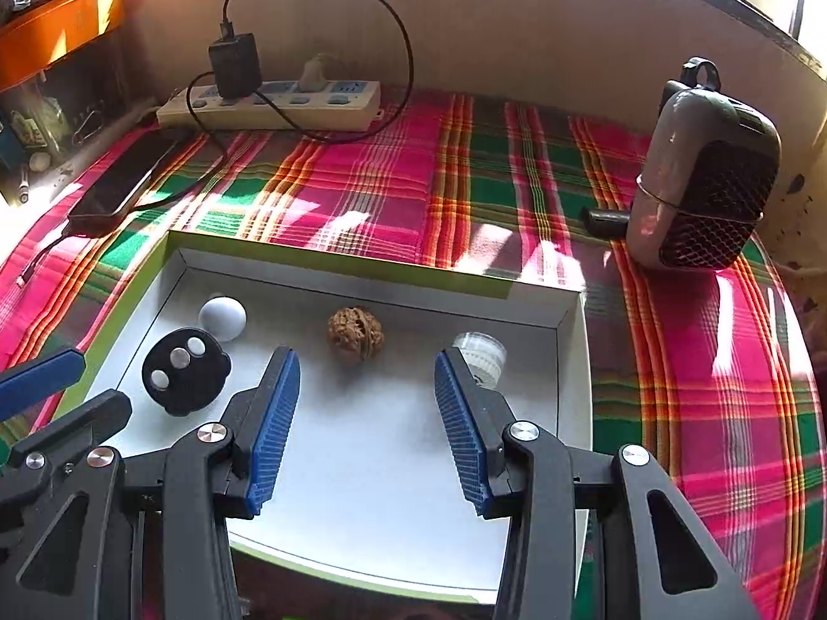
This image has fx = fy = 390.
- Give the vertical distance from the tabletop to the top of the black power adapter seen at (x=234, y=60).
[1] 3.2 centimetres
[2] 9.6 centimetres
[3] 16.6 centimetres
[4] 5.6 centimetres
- [2] 9.6 centimetres
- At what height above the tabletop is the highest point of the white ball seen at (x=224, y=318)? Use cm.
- 2.7 centimetres
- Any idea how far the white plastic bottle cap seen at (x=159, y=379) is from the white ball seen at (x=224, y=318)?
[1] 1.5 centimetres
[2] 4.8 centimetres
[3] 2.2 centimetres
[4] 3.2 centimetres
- [2] 4.8 centimetres
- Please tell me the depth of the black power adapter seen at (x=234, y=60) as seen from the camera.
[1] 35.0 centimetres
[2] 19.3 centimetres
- [1] 35.0 centimetres
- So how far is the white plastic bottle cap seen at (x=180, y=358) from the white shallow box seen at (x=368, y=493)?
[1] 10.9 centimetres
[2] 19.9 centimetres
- [1] 10.9 centimetres
